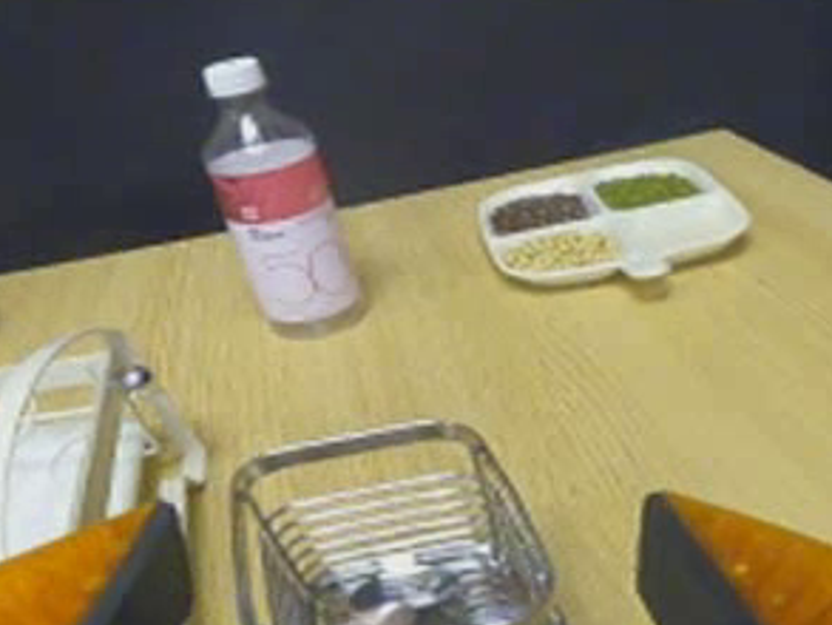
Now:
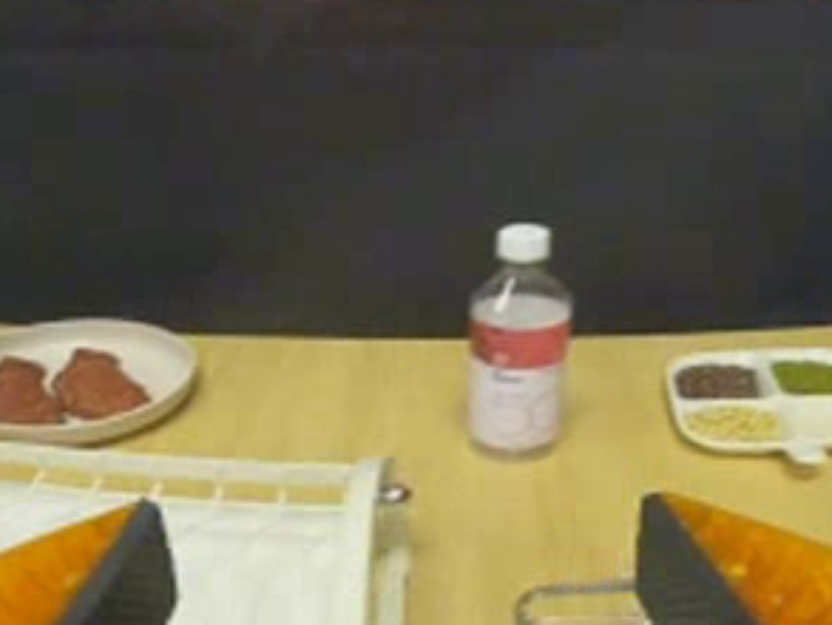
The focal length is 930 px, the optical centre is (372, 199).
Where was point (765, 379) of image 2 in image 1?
[590, 201]
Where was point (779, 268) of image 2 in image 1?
[578, 86]
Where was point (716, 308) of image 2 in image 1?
[527, 143]
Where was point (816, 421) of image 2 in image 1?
[653, 234]
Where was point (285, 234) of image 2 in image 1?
[47, 157]
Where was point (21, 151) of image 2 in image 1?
out of view
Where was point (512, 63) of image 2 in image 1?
out of view
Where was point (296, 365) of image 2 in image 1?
[90, 284]
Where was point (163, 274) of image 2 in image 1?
out of view
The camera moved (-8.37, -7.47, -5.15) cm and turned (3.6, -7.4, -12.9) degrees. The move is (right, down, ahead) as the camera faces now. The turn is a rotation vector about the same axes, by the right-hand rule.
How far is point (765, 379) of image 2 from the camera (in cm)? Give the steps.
Match in image 1: (590, 201)
Lens distortion: too large to triangulate
Depth ~ 63.0 cm
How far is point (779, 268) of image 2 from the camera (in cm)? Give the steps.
Match in image 1: (578, 86)
Lens distortion: too large to triangulate
Depth ~ 76.2 cm
